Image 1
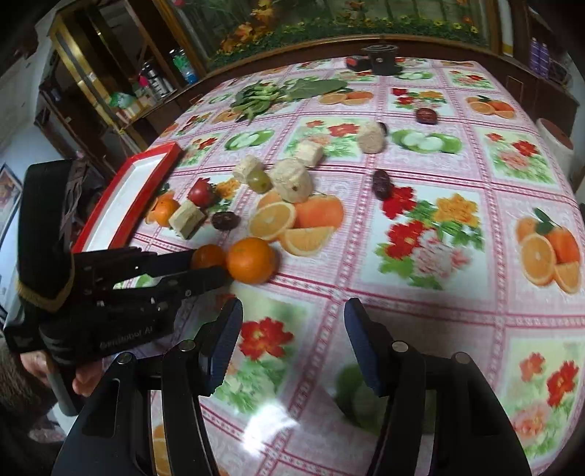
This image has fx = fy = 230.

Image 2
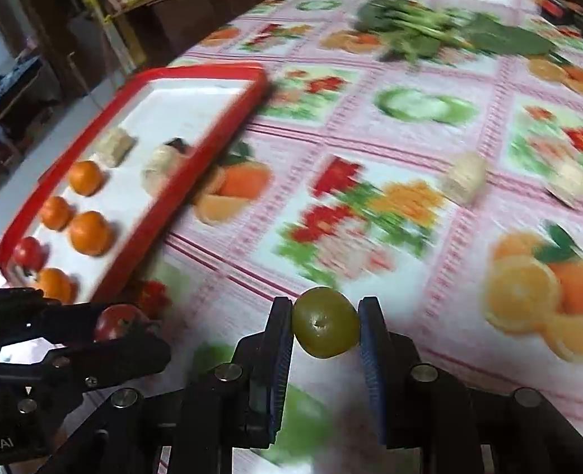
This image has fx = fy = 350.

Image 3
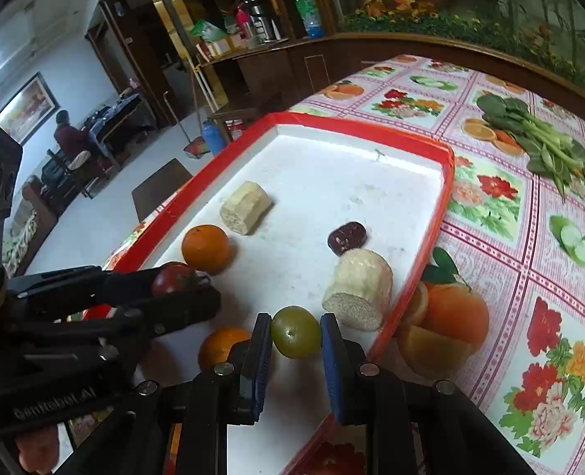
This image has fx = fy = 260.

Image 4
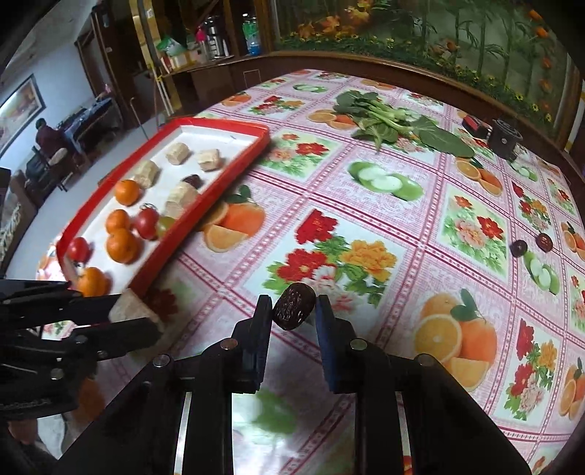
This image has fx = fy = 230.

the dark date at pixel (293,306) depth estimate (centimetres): 12.1
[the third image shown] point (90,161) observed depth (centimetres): 241.4
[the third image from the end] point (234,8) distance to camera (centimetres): 125.6
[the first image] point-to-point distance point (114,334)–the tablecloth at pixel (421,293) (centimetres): 18.1
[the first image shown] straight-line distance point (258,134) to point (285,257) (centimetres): 21.2
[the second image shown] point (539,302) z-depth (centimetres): 14.2
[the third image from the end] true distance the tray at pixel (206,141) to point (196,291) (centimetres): 11.6
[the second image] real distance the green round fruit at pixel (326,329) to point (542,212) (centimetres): 15.8
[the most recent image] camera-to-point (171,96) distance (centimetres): 152.1
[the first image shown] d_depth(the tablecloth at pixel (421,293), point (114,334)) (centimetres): 5.1
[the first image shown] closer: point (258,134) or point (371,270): point (371,270)
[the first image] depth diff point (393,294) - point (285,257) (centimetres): -4.3
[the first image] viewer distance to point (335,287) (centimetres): 15.3
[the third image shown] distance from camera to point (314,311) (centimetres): 14.7
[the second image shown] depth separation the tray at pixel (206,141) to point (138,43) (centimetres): 151.3
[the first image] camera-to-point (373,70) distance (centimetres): 32.7
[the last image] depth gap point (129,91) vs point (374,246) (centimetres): 198.4
